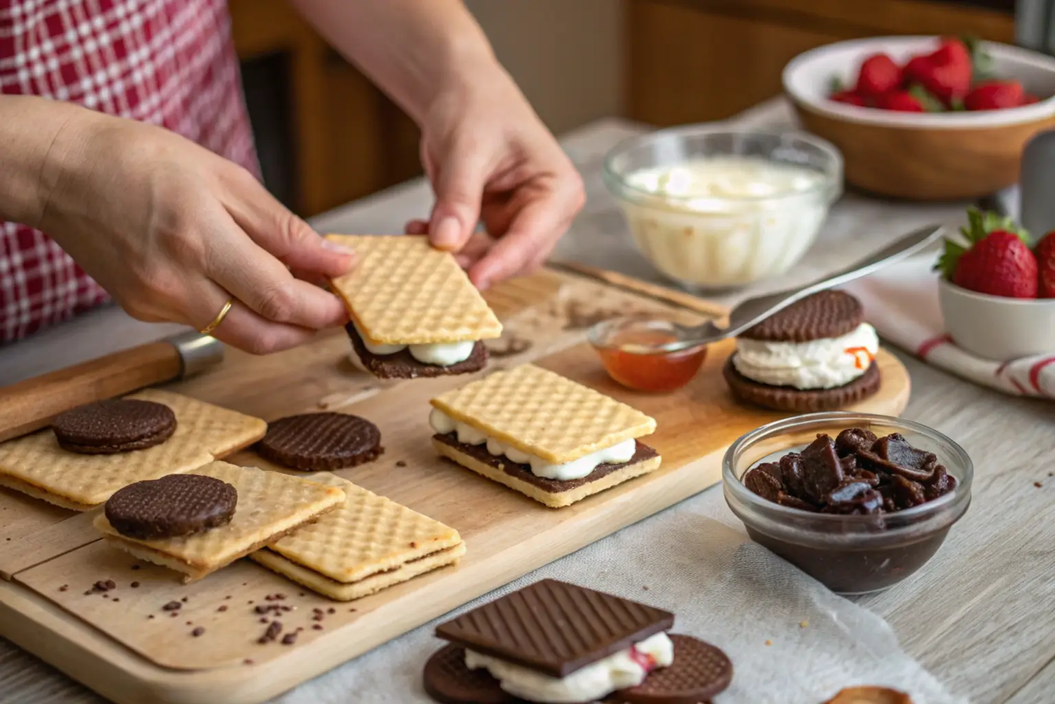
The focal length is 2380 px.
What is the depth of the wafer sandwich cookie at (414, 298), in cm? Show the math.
Opposite edges: (347, 325), (502, 326)
Real size parallel to the image plane: about 7.2 cm
Apparent size = sqrt((502 - 347)^2 + (326 - 325)^2) = 155 px
Depth = focal length * real size / apparent size = 2380 * 7.2 / 155 = 110.6 cm
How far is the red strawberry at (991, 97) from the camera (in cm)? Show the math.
Opposite edges: (964, 100), (1026, 94)
Real size parallel to the image plane: about 3.5 cm
Apparent size = sqrt((1026 - 964)^2 + (100 - 94)^2) = 62 px
Depth = focal length * real size / apparent size = 2380 * 3.5 / 62 = 134.4 cm
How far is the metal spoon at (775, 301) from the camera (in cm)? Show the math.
Opposite edges: (590, 342), (940, 236)
Real size parallel to the image plane: about 17.9 cm
Apparent size = sqrt((940 - 590)^2 + (342 - 236)^2) = 366 px
Depth = focal length * real size / apparent size = 2380 * 17.9 / 366 = 116.4 cm
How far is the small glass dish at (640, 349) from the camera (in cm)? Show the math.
Opposite edges: (588, 338), (705, 356)
Real size parallel to the image plane: about 5.7 cm
Apparent size = sqrt((705 - 588)^2 + (356 - 338)^2) = 118 px
Depth = focal length * real size / apparent size = 2380 * 5.7 / 118 = 115.0 cm
